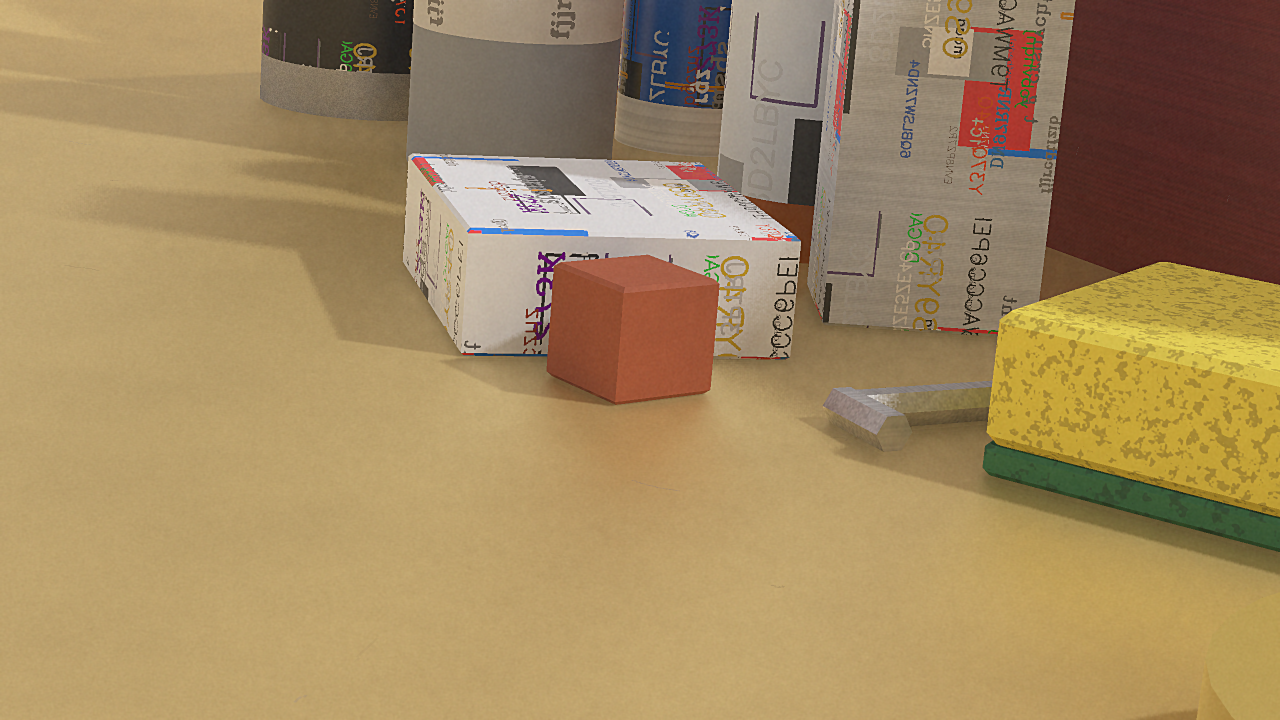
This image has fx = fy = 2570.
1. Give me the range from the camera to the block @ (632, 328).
That's 51.1 cm.
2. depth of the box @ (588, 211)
56.1 cm from the camera.
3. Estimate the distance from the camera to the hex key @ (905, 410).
Roughly 51.2 cm.
